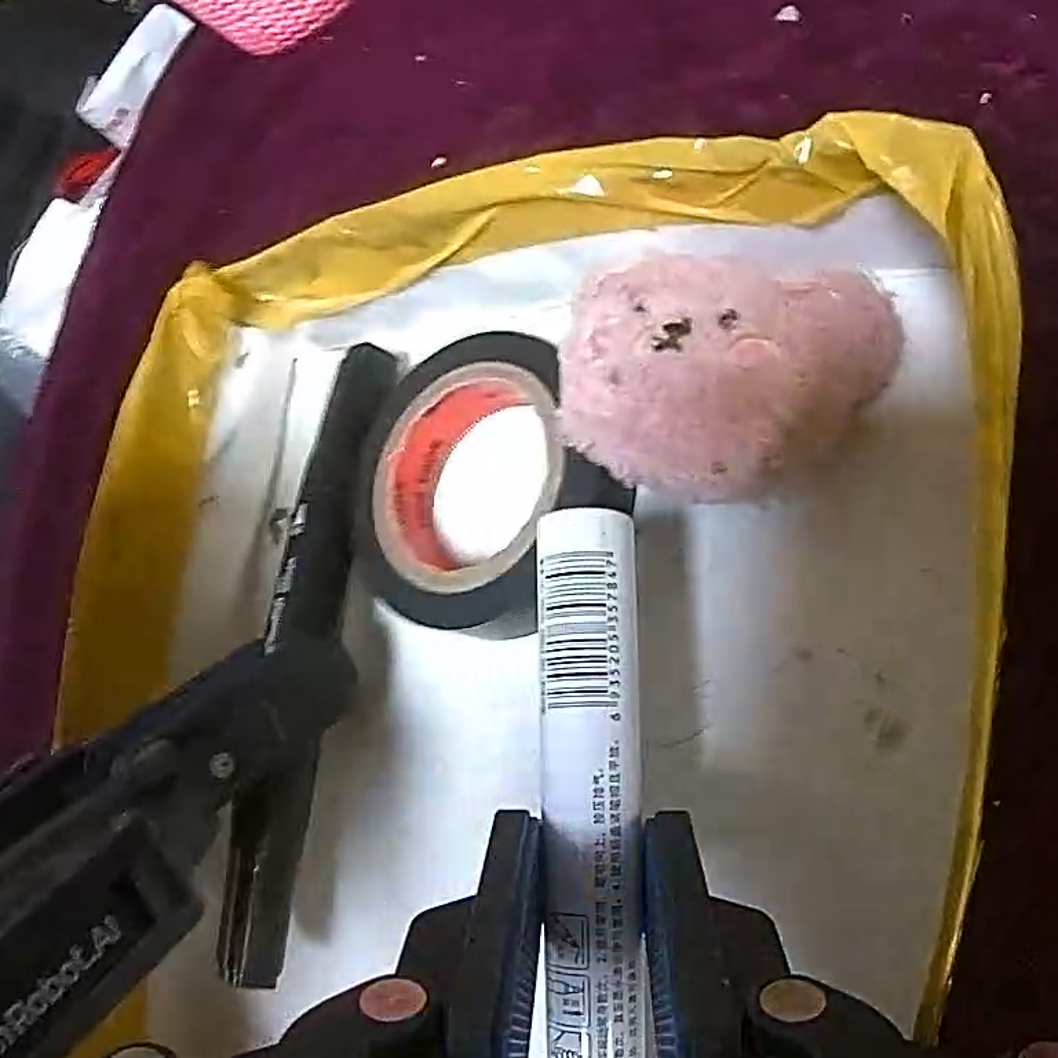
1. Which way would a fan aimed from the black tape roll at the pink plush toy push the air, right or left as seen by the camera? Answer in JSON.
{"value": "right"}
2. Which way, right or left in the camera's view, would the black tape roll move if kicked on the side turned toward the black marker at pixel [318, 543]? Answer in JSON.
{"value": "right"}
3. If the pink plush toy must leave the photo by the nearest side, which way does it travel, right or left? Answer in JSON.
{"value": "right"}
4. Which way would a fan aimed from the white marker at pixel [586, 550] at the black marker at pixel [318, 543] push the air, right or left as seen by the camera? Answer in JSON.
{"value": "left"}
